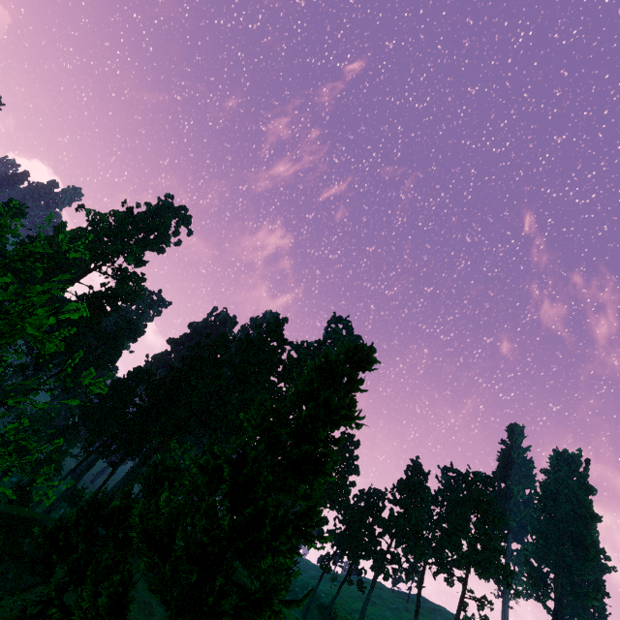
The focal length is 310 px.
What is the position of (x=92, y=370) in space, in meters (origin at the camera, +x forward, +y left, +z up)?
(9.88, 6.93, -1.93)

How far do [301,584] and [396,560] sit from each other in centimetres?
2577

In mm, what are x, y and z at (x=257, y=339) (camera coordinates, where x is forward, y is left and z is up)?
(57375, 9772, -5469)

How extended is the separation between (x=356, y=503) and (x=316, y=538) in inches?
2529

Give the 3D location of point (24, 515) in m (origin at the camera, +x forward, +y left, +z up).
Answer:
(25.86, 23.80, -17.17)

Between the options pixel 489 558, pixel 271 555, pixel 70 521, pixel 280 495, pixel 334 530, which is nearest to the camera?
pixel 271 555

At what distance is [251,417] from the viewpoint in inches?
560

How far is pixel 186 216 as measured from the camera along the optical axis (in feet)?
238

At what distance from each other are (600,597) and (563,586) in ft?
24.5

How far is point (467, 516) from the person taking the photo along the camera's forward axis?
5669cm

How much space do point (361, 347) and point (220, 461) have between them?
10.1m

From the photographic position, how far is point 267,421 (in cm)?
1502

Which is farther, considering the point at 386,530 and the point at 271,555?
the point at 386,530

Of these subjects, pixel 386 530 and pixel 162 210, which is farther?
pixel 162 210

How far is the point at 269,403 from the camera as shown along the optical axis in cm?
1574

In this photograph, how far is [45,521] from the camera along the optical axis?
87.1 feet

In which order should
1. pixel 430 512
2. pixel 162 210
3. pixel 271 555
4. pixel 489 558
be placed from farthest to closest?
1. pixel 162 210
2. pixel 430 512
3. pixel 489 558
4. pixel 271 555

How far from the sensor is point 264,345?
184 ft

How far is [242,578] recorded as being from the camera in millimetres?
49156

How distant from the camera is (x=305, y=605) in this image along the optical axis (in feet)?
200

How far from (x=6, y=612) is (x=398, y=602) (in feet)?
282

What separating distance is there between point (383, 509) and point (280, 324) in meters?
38.5
